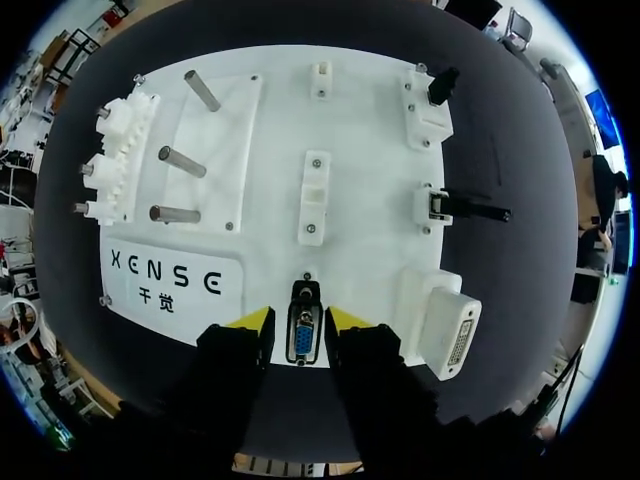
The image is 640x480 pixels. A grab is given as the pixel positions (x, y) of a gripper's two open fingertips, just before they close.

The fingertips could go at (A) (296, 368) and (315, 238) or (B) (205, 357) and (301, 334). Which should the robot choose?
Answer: A

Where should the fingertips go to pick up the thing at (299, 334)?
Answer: [[270, 307], [337, 314]]

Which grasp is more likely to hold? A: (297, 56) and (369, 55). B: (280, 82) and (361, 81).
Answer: B

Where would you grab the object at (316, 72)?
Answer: [[296, 80], [345, 81]]

